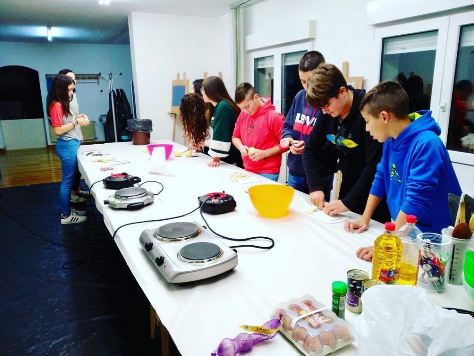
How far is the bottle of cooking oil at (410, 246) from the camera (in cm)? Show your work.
Edges: (410, 214), (405, 285)
Actual size ≈ 18.3 cm
Size in pixels = √((410 - 405)² + (285 - 214)²) = 71 px
Focal length ≈ 340 px
Distance from the camera = focal length · actual size / size in pixels = 340 · 18.3 / 71 = 87.6 cm
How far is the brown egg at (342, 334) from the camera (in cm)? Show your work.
Edges: (334, 333), (350, 333)
Actual size ≈ 3.3 cm
Size in pixels = 350 - 334 = 16 px
Distance from the camera = focal length · actual size / size in pixels = 340 · 3.3 / 16 = 70.1 cm
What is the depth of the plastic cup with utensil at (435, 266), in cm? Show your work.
Edges: (436, 233), (432, 292)
Actual size ≈ 15.2 cm
Size in pixels = √((436 - 432)² + (292 - 233)²) = 59 px
Distance from the camera = focal length · actual size / size in pixels = 340 · 15.2 / 59 = 87.6 cm
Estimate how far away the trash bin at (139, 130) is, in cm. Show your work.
Edges: (139, 118), (139, 145)
Actual size ≈ 27.9 cm
Size in pixels = 145 - 118 = 27 px
Distance from the camera = focal length · actual size / size in pixels = 340 · 27.9 / 27 = 351.3 cm
